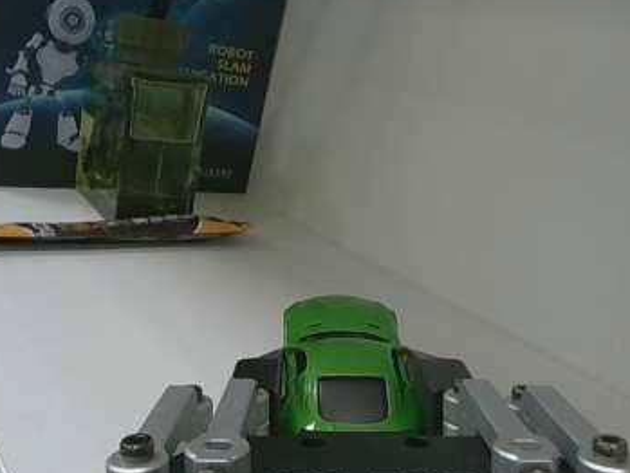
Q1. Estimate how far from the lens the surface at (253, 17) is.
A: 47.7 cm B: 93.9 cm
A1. A

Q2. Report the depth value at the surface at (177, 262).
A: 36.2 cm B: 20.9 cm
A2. A

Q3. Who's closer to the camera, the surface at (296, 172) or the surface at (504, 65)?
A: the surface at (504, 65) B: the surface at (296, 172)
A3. A

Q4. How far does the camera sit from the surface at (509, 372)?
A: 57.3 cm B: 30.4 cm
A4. B

